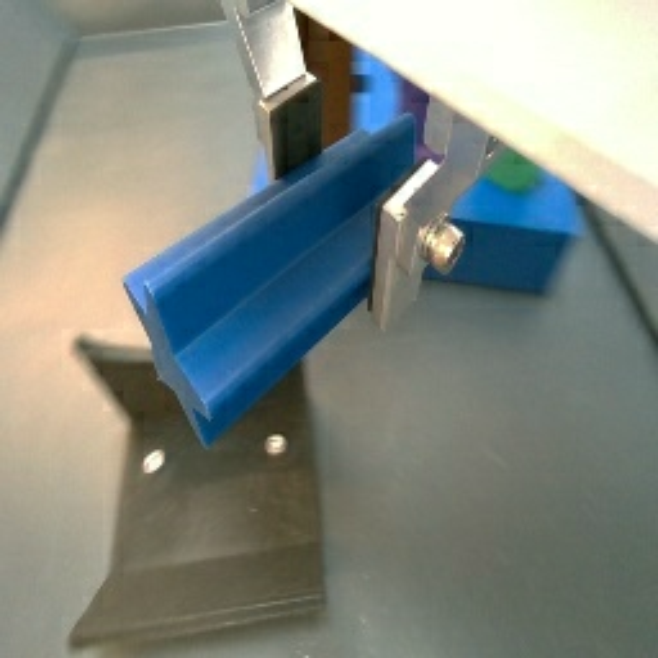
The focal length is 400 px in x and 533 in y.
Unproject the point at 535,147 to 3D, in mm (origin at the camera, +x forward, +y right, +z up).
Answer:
(62, 34, 21)

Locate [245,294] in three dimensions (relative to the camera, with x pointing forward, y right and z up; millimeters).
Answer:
(111, -21, 7)

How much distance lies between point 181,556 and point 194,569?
0.040ft

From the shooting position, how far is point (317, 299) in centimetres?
11.2

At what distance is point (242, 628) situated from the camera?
0.708ft

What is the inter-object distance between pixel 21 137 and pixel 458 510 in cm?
47.6

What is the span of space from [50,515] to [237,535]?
0.120 metres

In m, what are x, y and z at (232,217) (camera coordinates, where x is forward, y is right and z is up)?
(0.111, -0.025, 0.023)

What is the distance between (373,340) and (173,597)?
174mm

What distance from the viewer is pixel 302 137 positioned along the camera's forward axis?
133 millimetres

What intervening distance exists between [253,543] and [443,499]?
0.115m

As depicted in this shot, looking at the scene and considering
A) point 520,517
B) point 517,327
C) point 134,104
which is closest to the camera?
point 520,517

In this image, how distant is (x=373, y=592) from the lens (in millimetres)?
222

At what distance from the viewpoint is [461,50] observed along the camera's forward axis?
2.53 inches

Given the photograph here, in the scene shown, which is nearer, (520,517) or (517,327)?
(520,517)

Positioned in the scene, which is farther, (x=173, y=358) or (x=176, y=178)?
(x=176, y=178)

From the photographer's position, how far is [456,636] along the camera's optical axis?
211mm

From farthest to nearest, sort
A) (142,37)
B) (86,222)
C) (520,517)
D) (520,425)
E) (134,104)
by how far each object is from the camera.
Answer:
1. (142,37)
2. (134,104)
3. (86,222)
4. (520,425)
5. (520,517)

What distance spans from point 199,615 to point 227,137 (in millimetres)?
331

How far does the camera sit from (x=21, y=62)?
43.2 centimetres

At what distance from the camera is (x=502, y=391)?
272 mm

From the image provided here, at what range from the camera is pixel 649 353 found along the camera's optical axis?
28.1 centimetres

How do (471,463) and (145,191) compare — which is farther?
(145,191)
